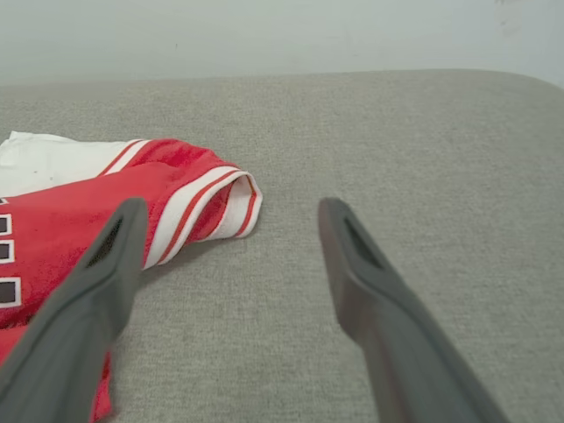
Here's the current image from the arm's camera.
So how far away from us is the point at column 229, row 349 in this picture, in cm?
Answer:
20.8 cm.
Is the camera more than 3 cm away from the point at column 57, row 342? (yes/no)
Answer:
Yes.
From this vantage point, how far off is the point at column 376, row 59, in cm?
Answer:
59.5 cm.
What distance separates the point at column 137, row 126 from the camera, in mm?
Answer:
336 mm.
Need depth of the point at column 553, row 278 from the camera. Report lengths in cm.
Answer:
25.3 cm.
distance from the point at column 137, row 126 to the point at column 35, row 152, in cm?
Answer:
8.5 cm.
